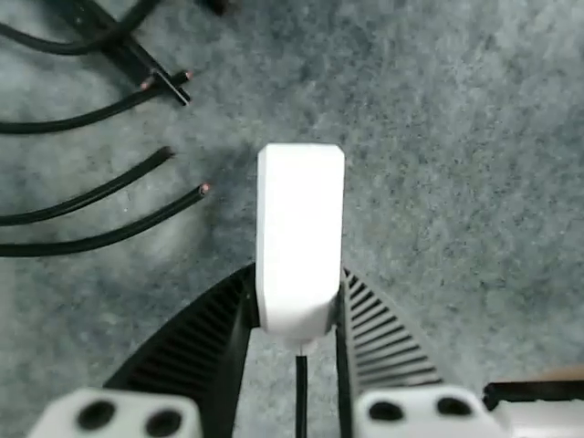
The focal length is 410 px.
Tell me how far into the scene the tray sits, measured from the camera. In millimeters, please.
I can't spot any tray.
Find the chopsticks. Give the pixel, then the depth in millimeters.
I don't see the chopsticks anywhere in the frame.
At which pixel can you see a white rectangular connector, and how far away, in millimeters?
300,229, 107 millimetres
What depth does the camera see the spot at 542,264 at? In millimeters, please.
Maybe 153 millimetres.
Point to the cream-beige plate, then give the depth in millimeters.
No cream-beige plate in view, so I can't say.
